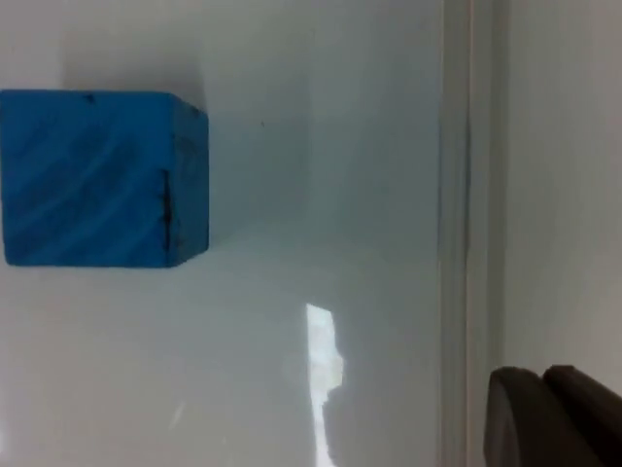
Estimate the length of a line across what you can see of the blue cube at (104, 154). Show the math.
Physical span ≈ 4.9 cm
Endpoints: (104, 90), (104, 267)
Span in the image = 267 − 90 = 177 px
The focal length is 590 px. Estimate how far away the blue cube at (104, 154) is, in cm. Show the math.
Depth = focal length × physical span ÷ span in the image = 590 × 4.9 ÷ 177 = 16.3 cm
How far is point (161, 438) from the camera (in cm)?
22.3
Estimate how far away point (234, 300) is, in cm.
21.8
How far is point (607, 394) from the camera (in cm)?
10.5
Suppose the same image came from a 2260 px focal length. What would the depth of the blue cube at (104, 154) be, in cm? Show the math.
Depth = focal length × physical span ÷ span in the image = 2260 × 4.9 ÷ 177 = 62.6 cm
